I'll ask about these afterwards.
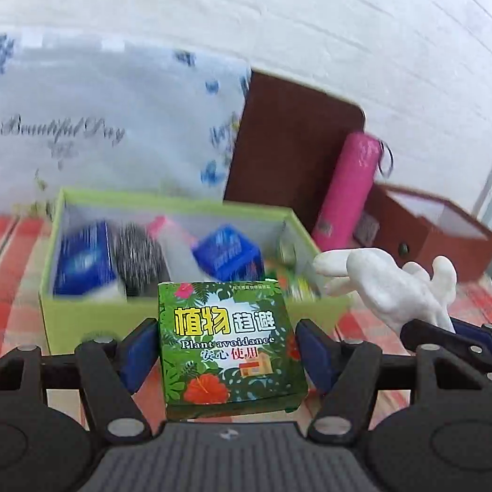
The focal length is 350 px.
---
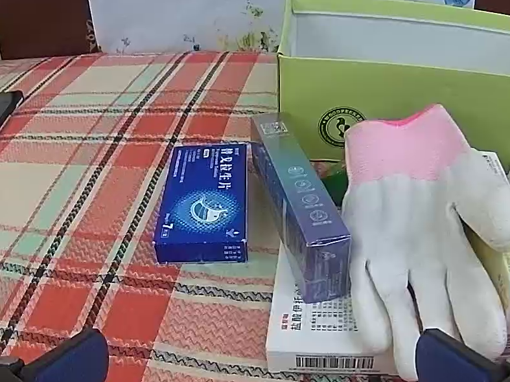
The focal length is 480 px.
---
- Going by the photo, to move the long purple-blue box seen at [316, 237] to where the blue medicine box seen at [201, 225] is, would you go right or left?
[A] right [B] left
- B
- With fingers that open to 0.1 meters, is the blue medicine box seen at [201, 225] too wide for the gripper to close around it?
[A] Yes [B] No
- B
